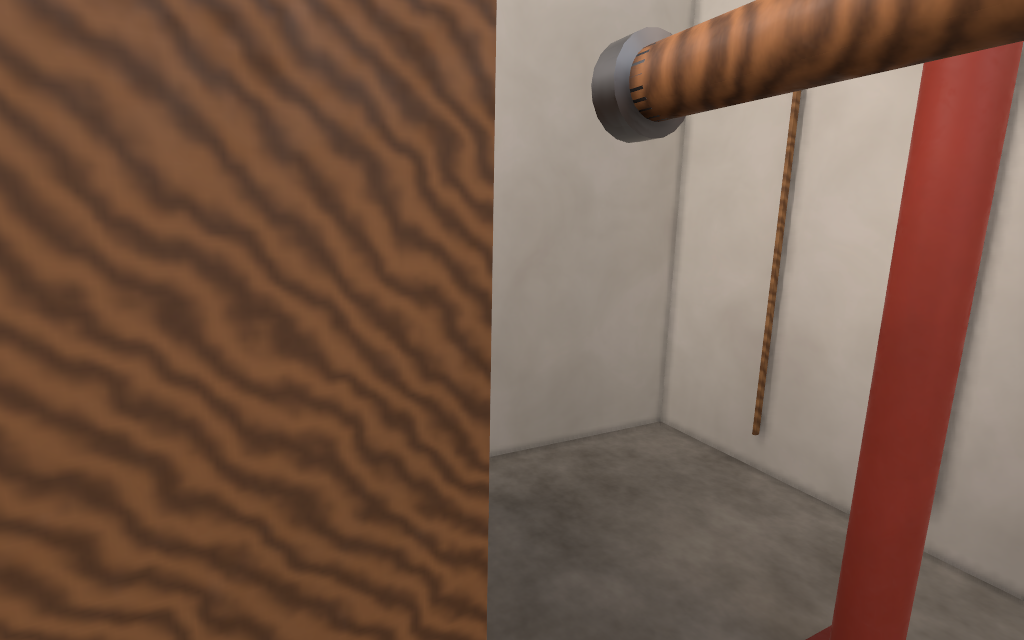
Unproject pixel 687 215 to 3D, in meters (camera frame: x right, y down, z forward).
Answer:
(0.763, -0.454, 2.224)

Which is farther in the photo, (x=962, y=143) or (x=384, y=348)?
(x=962, y=143)

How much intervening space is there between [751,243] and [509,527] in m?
1.364

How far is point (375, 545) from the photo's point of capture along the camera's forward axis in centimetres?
49.6

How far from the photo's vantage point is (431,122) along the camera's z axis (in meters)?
0.448

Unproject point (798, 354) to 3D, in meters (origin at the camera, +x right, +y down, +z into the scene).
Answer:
(1.017, 0.122, 1.814)

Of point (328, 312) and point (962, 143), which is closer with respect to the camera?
point (328, 312)

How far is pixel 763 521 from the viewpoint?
1643mm

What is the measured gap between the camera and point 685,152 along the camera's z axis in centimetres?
221.0

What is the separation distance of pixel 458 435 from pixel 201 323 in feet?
0.819

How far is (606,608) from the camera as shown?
1257 mm

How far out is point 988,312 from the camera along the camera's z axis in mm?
1340

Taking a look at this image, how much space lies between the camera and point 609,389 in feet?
7.458

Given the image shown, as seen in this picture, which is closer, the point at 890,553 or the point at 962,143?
the point at 962,143

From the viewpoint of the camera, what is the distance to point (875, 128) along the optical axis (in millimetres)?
1547

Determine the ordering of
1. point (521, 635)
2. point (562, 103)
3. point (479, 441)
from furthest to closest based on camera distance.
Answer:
point (562, 103), point (521, 635), point (479, 441)

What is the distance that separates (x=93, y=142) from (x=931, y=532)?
2028 mm

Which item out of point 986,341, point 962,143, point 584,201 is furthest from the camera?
point 584,201

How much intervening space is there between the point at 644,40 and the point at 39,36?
627 mm

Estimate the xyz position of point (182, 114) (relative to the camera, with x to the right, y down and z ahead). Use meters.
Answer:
(-0.236, -0.147, 0.366)

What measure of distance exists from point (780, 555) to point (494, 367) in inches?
43.36

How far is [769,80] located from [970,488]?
1496 millimetres

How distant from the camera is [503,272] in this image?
6.322 feet
